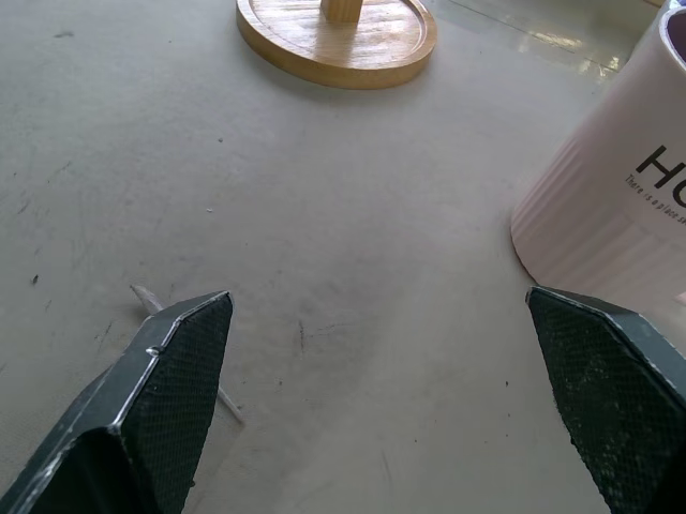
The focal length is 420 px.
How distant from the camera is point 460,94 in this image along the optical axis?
264 mm

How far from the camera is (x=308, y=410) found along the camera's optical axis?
143mm

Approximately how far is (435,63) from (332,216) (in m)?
0.16

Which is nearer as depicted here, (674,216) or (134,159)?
(674,216)

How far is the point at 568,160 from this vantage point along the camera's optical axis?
169 millimetres

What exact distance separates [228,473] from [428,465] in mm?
64

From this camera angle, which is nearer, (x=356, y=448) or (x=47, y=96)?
(x=356, y=448)

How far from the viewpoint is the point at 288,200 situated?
0.635 ft

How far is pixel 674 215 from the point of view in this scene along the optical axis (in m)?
0.14

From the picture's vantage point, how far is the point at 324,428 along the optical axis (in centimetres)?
14.1

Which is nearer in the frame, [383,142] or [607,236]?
[607,236]

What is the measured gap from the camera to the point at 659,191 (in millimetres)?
135

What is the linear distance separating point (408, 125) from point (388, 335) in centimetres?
13.0

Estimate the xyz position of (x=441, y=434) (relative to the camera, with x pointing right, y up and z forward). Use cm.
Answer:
(3.6, -6.1, 14.5)

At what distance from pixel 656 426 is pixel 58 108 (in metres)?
0.25

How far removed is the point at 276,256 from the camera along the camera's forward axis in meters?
0.18

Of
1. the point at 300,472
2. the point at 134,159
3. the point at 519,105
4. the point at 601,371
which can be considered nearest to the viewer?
the point at 601,371

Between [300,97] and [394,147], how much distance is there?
0.199 feet

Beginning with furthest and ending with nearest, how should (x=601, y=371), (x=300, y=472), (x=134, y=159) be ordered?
(x=134, y=159), (x=300, y=472), (x=601, y=371)

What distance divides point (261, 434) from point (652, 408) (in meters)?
0.11

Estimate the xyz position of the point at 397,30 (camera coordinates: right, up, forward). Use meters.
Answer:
(0.039, 0.148, 0.273)

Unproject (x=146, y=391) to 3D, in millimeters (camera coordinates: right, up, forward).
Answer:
(-29, -20, 63)

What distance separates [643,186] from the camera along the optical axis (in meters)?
0.14
